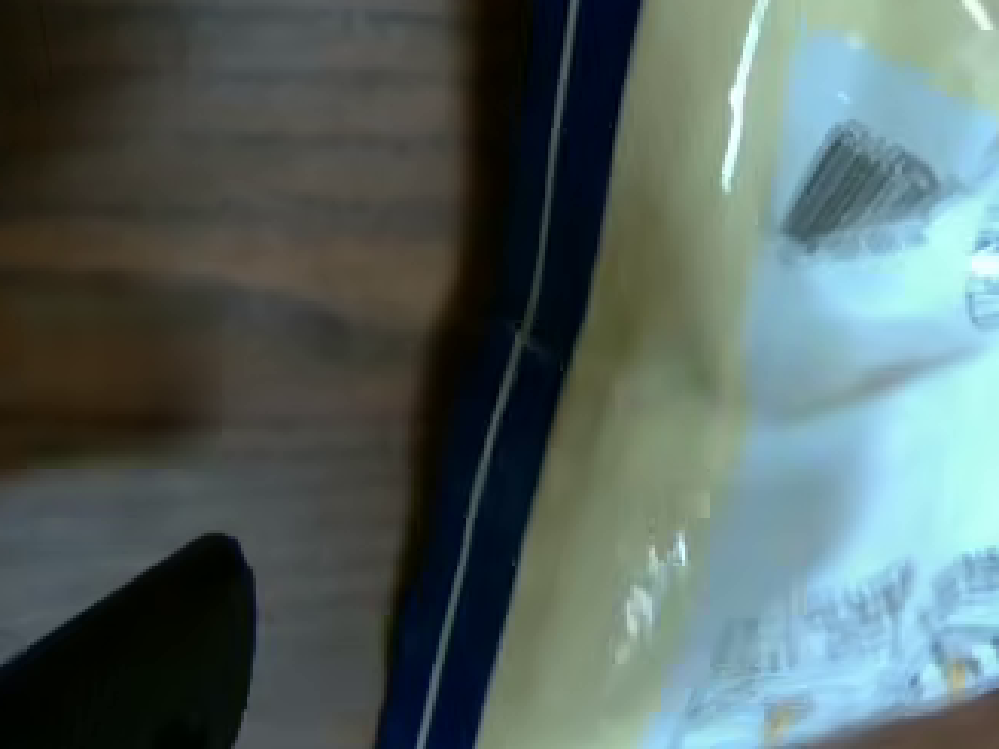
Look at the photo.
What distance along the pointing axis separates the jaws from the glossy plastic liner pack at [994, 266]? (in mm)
48
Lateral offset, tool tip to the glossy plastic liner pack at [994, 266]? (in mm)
52 right
